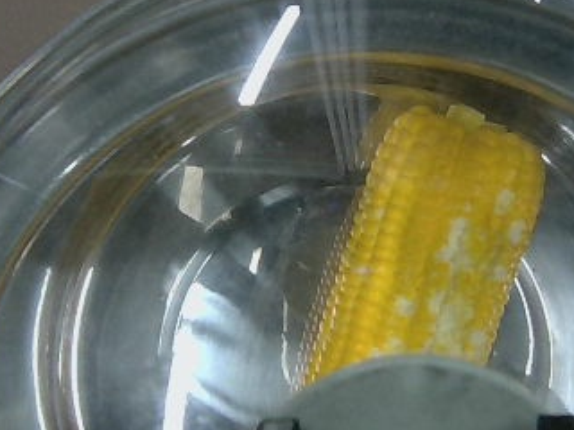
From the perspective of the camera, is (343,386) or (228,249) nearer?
(343,386)

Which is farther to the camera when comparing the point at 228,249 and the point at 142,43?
the point at 228,249

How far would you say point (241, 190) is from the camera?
0.28m

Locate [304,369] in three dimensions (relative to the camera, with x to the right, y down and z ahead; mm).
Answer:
(6, 52, 285)

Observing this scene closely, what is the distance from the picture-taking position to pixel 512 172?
0.23m

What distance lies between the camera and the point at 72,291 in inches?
9.59

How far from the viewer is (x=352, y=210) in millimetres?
265

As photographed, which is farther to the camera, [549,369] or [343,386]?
[549,369]

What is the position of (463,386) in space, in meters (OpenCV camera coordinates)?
(0.032, 0.031, 0.153)

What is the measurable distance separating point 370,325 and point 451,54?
0.264 ft

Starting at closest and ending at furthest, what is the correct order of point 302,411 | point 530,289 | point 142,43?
point 302,411
point 142,43
point 530,289

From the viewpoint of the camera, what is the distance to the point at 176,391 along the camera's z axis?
11.40 inches

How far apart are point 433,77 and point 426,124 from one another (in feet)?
0.08

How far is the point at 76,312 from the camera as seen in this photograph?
0.25m

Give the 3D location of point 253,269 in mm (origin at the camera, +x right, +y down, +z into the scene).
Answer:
(-11, 19, 294)

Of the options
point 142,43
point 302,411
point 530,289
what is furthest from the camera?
point 530,289

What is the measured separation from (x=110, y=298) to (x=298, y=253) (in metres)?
0.07

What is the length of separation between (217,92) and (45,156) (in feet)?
0.14

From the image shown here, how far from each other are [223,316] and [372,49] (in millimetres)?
125

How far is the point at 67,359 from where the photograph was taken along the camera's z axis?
251mm

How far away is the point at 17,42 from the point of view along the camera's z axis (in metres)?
0.32

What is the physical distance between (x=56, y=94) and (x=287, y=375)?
143 millimetres

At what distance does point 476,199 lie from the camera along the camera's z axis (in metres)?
0.23
